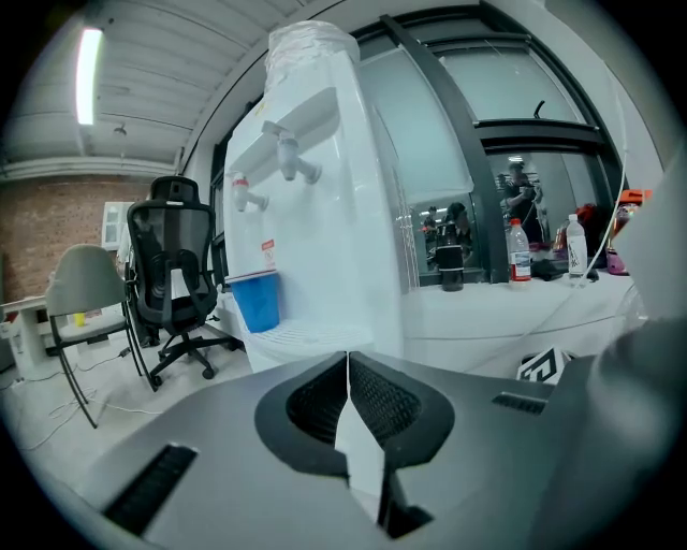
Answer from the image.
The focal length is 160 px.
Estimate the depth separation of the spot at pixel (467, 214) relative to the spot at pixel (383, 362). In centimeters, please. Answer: approx. 53.7cm
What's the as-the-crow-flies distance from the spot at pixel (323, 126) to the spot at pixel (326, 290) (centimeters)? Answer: approx. 22.1cm
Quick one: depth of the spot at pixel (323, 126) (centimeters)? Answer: approx. 17.2cm
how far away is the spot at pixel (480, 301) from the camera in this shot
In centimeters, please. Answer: approx. 41.2cm
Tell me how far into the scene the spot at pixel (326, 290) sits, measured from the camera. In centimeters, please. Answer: approx. 19.4cm
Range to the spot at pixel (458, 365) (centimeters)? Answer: approx. 36.9cm
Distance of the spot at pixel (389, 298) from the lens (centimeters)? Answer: approx. 13.5cm
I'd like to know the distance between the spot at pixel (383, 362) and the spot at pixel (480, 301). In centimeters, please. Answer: approx. 50.9cm
